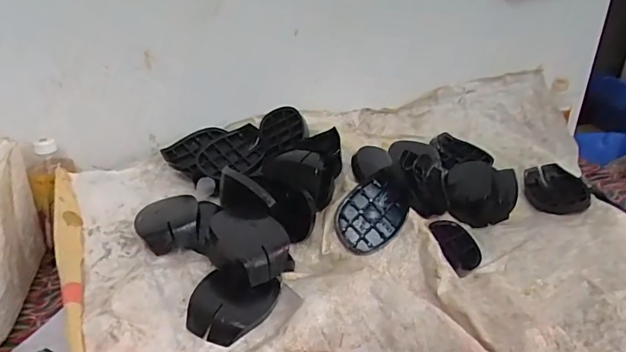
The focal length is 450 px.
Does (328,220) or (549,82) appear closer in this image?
(328,220)

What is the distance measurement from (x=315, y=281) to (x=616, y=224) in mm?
514

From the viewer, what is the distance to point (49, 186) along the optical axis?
2.254 feet

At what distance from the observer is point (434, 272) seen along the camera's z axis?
59.3cm

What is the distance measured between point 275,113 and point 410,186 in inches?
10.73

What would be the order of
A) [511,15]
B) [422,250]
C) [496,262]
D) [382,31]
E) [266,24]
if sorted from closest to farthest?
1. [422,250]
2. [496,262]
3. [266,24]
4. [382,31]
5. [511,15]

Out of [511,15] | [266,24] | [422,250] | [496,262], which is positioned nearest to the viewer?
[422,250]

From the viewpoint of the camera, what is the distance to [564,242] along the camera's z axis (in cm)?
69.6

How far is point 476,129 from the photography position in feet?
3.269

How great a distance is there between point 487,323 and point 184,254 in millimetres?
396

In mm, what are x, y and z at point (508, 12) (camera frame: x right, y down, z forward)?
(454, -379, 1044)

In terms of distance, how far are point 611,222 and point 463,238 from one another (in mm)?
246

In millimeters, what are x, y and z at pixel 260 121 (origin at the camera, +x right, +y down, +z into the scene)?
(-96, -100, 824)

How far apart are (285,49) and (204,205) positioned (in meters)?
0.375

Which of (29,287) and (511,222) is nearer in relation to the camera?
(29,287)

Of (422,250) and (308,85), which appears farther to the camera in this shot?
(308,85)

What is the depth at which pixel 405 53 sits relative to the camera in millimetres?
1066

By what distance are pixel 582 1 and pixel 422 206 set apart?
0.758m

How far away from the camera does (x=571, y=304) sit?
0.613 m

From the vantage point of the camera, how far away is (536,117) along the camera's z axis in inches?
39.37

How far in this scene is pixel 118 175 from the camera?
0.731 m

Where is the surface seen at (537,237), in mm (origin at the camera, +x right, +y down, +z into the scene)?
(357, 98, 716)

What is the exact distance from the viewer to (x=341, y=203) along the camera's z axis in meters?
0.651
